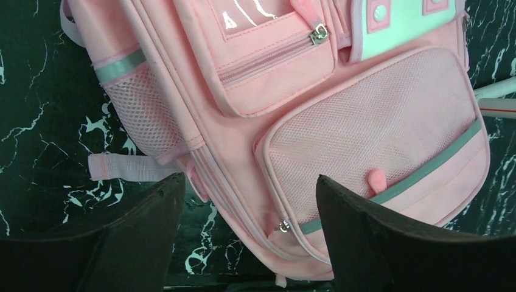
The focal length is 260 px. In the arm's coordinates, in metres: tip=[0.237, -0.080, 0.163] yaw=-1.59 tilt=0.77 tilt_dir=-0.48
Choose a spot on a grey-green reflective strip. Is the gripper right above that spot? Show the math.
Grey-green reflective strip: at (427, 167)
Spot straight below the gripper: (221, 158)
Offset right in the picture ~ 0.158 m
Offset up in the picture ~ -0.011 m
Picture right, in the arm's axes = (cos(yaw), sin(yaw)) = (cos(-1.59), sin(-1.59)) = (-0.019, -1.000)
Picture up, in the arm's axes = (-sin(yaw), cos(yaw)) = (1.000, -0.019)
Move = offset right * picture right + offset up * picture up = 0.158 * (-0.019, -1.000) + (-0.011) * (1.000, -0.019) = (-0.014, -0.158) m
Goal = tip + move = (0.237, -0.080) + (-0.014, -0.158) = (0.223, -0.238) m
Length of the move = sqrt((-0.014)**2 + (-0.158)**2) = 0.159 m
Lined up (within 0.02 m)? 0.159 >= 0.02, so no
